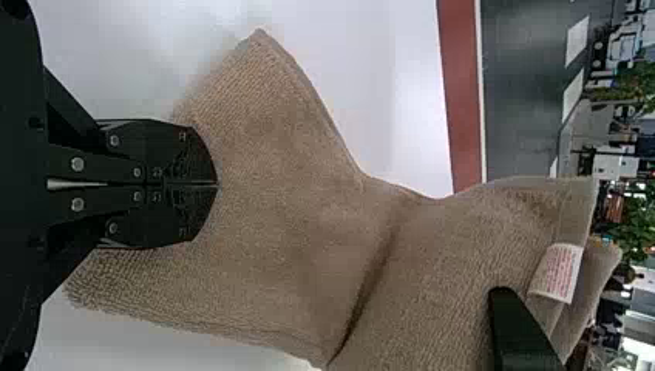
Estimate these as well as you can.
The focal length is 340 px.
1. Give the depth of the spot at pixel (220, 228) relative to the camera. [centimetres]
22.4
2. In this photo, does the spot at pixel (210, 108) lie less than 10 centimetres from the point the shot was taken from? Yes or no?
No.
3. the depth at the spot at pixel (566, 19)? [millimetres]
4801
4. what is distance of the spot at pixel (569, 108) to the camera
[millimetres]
5893
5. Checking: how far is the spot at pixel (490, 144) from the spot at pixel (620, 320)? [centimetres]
844.8
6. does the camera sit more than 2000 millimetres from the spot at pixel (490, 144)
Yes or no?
Yes.
